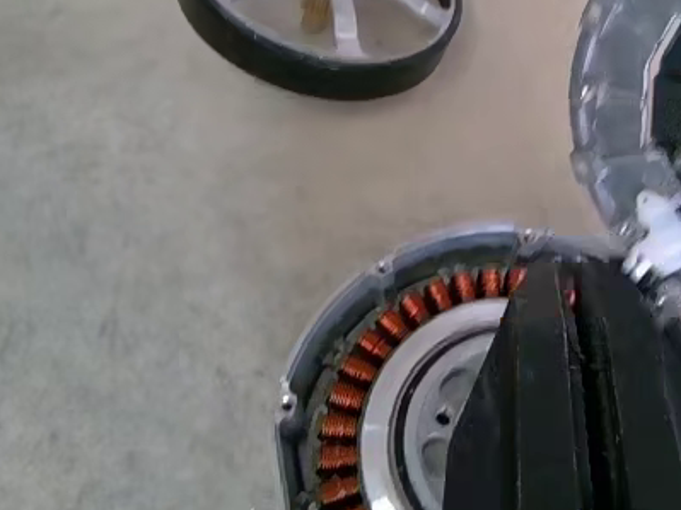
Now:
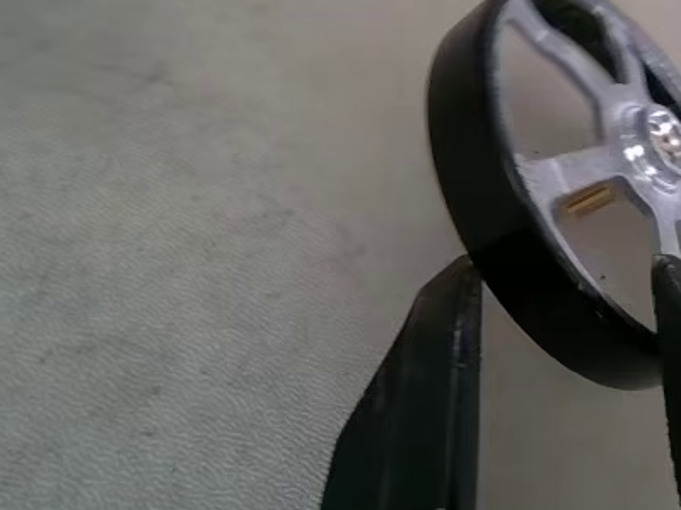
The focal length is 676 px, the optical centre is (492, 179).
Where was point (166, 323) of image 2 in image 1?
[91, 131]
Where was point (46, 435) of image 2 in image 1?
[40, 191]
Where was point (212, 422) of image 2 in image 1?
[127, 169]
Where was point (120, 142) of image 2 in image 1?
[42, 52]
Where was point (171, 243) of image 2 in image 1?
[85, 94]
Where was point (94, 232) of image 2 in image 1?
[40, 99]
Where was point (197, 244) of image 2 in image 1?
[100, 91]
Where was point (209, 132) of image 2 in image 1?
[93, 34]
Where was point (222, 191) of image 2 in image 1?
[109, 62]
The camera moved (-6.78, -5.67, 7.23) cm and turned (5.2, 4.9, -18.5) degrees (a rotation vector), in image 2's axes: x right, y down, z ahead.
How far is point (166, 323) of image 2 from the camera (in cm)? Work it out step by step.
Same point in image 1: (91, 131)
Lens distortion: small
Without the rotation = (91, 131) rotated by (-5.2, -4.9, 18.5) degrees = (43, 51)
Disparity in y = 51 - 323 = -272 px
Pixels from centre = 51 - 179 = -128 px
Depth = (focal length * move down - pixels from centre * move ahead) / disparity = (676 * (-5.67) - (-128) * 7.23) / (-272) = (-3832.92 - (-925.44)) / (-272) = -2907.48 / (-272) = 10.7 cm
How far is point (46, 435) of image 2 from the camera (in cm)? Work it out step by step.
Same point in image 1: (40, 191)
Lens distortion: too large to triangulate
Depth ≈ 9.1 cm
